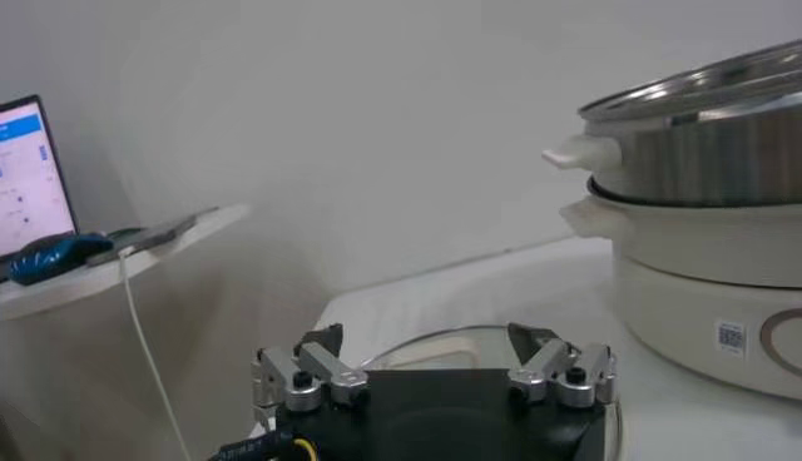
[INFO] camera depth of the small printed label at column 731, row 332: 0.282m
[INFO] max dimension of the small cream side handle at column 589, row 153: 0.060m
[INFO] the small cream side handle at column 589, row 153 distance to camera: 0.325m
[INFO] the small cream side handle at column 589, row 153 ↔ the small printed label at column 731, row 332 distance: 0.160m
